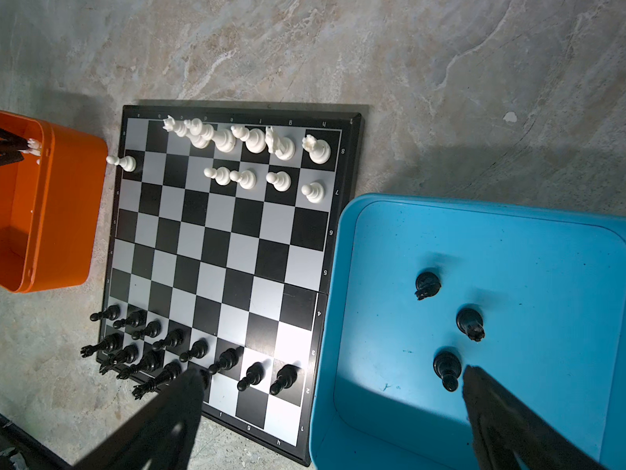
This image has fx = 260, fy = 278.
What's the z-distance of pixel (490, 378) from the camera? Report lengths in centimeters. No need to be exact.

8

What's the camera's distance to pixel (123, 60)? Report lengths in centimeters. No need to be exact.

34

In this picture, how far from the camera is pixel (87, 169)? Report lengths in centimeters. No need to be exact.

34

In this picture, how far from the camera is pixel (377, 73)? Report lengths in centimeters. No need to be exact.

22

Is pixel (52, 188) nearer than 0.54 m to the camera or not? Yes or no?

yes

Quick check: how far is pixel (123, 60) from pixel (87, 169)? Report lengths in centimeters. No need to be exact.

13

